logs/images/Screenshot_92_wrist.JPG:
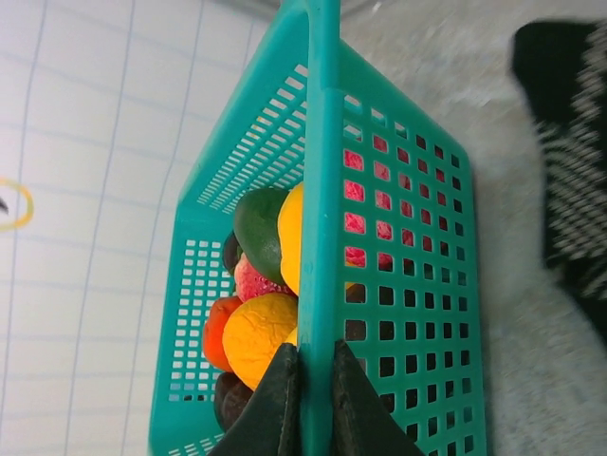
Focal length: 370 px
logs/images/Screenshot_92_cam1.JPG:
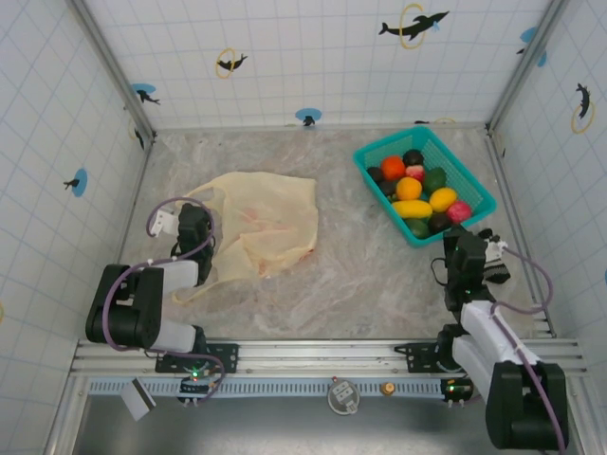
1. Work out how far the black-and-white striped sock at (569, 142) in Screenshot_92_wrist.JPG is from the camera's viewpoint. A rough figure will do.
About 6 inches.
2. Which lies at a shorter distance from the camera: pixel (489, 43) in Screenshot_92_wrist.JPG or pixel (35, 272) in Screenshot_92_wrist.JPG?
Pixel (489, 43) in Screenshot_92_wrist.JPG.
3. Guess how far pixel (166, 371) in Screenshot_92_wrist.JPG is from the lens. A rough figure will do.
About 14 inches.
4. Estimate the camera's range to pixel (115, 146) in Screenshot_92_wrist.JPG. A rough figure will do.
About 20 inches.
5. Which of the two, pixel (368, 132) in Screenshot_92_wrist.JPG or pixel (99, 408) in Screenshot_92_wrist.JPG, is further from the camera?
Pixel (99, 408) in Screenshot_92_wrist.JPG.
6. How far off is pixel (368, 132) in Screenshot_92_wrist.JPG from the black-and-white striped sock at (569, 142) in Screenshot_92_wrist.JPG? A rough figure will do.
About 3 inches.
